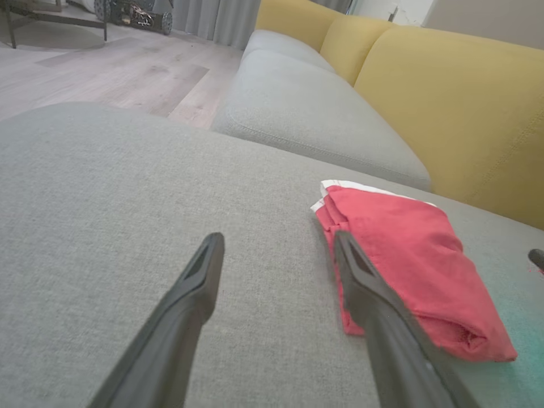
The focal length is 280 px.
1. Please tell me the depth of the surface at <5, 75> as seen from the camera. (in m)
1.176m
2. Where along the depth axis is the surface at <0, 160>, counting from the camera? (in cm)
25.3cm
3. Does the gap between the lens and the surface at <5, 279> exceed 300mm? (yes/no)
no
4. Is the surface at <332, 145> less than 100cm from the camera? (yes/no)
yes
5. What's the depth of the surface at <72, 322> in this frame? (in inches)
6.2in
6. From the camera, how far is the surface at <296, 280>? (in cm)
22.3cm
